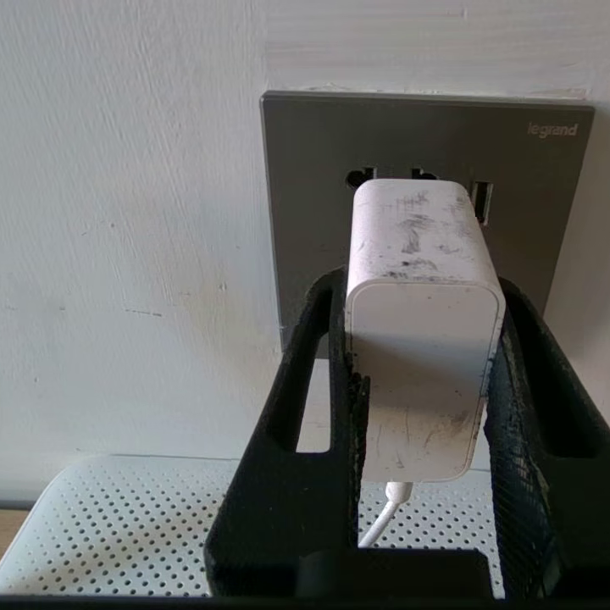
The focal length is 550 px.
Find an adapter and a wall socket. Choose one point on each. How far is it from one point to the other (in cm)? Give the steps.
Adapter: at (422, 339), depth: about 10.7 cm
Wall socket: at (528, 213), depth: about 16.7 cm
Offset in the image plane: about 5.2 cm
Depth offset = 16.7 - 10.7 = 6.0 cm
Distance = sqrt(offset in the image plane^2 + depth offset^2) = sqrt(5.2^2 + 6.0^2) = 7.9 cm
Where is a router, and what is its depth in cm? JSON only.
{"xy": [113, 525], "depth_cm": 22.1}
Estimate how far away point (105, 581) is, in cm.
20.2
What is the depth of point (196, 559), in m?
0.21
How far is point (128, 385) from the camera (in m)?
0.23
